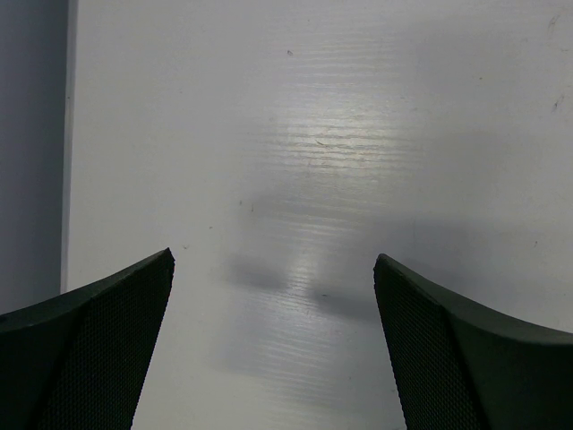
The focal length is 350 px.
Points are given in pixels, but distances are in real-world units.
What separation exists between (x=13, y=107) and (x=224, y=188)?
0.166 meters

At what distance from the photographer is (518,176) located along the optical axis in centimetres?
17.6

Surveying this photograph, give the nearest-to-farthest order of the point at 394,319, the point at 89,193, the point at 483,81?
1. the point at 394,319
2. the point at 483,81
3. the point at 89,193

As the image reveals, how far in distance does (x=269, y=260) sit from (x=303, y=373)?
70 mm

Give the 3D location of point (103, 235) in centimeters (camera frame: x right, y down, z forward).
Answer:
(-12.3, 1.2, 23.6)

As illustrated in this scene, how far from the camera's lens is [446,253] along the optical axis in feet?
0.611

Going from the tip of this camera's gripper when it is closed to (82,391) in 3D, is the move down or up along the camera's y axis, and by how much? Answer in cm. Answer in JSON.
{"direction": "down", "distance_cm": 2.5}

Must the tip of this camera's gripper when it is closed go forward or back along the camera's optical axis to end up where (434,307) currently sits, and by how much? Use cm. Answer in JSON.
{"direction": "back", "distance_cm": 6.1}

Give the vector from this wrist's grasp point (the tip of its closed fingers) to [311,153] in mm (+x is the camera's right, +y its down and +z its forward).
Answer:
(21, -54, 51)

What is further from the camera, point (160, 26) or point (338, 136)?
point (160, 26)

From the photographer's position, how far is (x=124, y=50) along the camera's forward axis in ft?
0.736

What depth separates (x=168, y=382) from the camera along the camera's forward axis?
23.0 cm

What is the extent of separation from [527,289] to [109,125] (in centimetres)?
26.5

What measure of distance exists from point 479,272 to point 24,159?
0.307 m

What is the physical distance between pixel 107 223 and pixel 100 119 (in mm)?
69

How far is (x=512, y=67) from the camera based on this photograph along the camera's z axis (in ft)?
0.571

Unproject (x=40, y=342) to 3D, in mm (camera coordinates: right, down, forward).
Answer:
(-49, 25, 70)

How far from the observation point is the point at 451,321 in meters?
0.080

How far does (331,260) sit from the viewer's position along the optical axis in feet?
0.657

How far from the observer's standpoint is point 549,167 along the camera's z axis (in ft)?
0.567

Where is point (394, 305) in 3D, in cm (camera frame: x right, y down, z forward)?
(3.7, 3.0, 12.0)

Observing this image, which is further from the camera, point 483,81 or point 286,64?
point 286,64

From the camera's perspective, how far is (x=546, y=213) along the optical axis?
174 millimetres

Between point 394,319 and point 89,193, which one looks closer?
point 394,319

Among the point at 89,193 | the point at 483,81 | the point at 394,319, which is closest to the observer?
the point at 394,319

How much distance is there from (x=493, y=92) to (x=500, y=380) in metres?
0.163

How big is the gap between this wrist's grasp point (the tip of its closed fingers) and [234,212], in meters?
0.071
